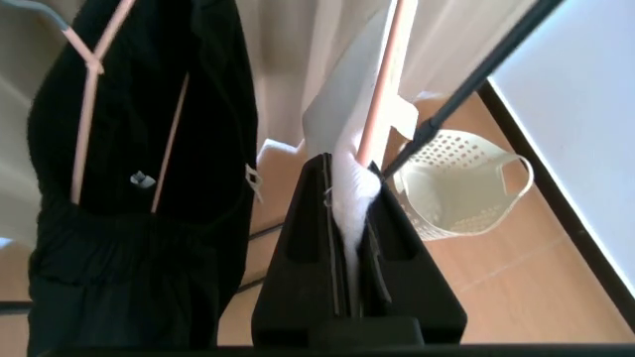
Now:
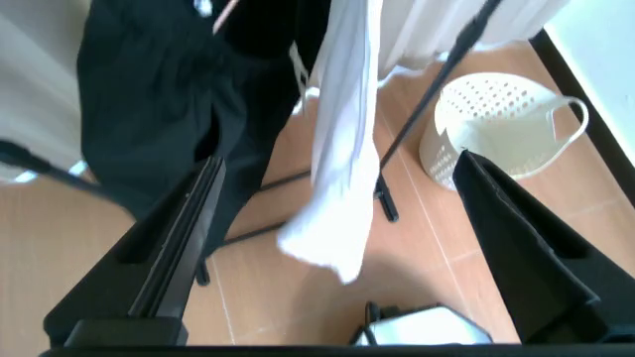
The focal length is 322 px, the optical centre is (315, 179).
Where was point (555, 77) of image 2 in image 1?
[500, 124]
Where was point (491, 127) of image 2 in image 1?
[447, 175]
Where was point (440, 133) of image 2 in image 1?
[399, 191]
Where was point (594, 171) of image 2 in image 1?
[541, 213]
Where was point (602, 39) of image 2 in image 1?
[537, 94]
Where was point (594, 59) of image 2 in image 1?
[532, 111]
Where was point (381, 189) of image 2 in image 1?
hidden
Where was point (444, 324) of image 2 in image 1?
out of view
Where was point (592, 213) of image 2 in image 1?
[542, 255]
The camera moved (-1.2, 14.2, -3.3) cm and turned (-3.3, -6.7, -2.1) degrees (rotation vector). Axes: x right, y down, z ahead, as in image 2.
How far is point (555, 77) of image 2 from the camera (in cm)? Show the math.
Same point in image 1: (500, 124)
Lens distortion: small
Without the rotation = (500, 124) rotated by (3.3, 6.7, 2.1) degrees = (559, 108)
Disparity in y = 108 - 77 = 31 px
Pixels from centre = 108 - 179 = -71 px
Depth = (focal length * move down - pixels from centre * move ahead) / disparity = (322 * 14.2 - (-71) * (-3.3)) / 31 = (4572.4 - 234.3) / 31 = 4338.1 / 31 = 139.9 cm
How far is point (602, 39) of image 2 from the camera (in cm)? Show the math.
Same point in image 1: (537, 94)
Lens distortion: small
Without the rotation = (537, 94) rotated by (3.3, 6.7, 2.1) degrees = (606, 74)
Disparity in y = 74 - 39 = 35 px
Pixels from centre = 74 - 179 = -105 px
Depth = (focal length * move down - pixels from centre * move ahead) / disparity = (322 * 14.2 - (-105) * (-3.3)) / 35 = (4572.4 - 346.5) / 35 = 4225.9 / 35 = 120.7 cm
